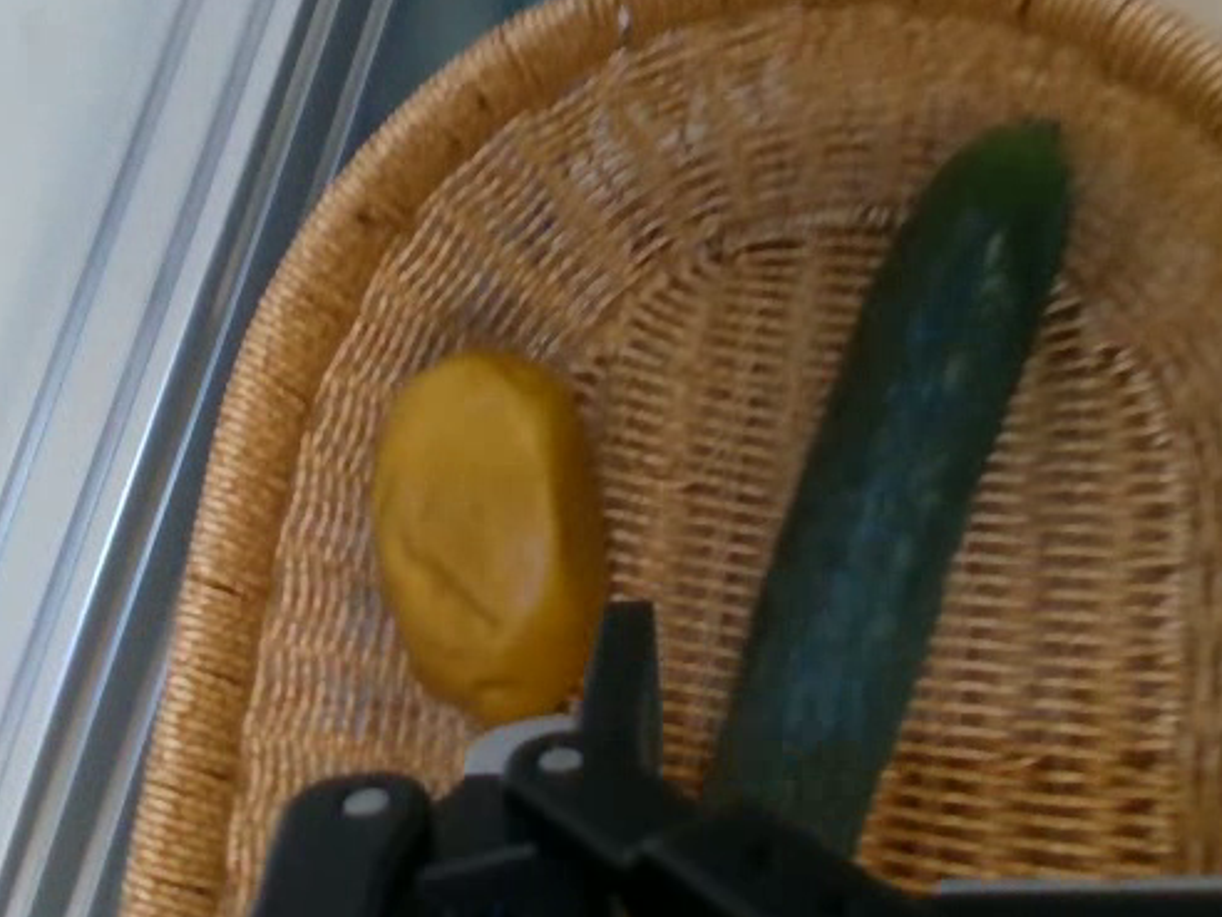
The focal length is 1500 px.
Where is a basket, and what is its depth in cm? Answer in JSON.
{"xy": [656, 234], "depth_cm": 40.6}
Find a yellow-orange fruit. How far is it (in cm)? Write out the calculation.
Location: (485, 535)
Endpoints: (376, 555), (602, 520)
Size in the image = sqrt((602 - 376)**2 + (555 - 520)**2) = 229 px
Physical size ~ 5.5 cm
Depth = focal length * physical size / size in the image = 1500 * 5.5 / 229 = 36.0 cm
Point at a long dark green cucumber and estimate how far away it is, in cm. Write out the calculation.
Location: (902, 460)
Endpoints: (813, 443), (973, 498)
Size in the image = sqrt((973 - 813)**2 + (498 - 443)**2) = 169 px
Physical size ~ 3.8 cm
Depth = focal length * physical size / size in the image = 1500 * 3.8 / 169 = 33.7 cm
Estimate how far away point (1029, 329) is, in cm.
34.8
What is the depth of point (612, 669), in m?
0.15
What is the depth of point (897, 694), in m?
0.33
